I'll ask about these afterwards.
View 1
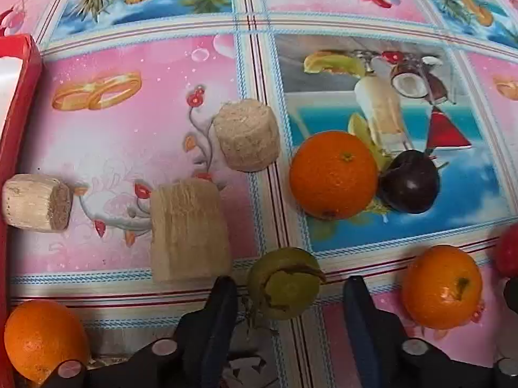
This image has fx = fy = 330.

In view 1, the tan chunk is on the left.
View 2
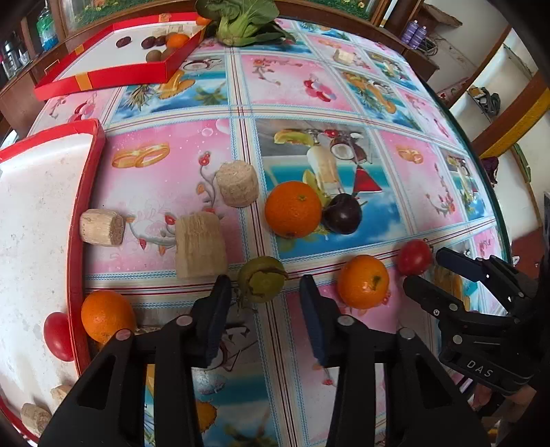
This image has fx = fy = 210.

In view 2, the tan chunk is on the left.
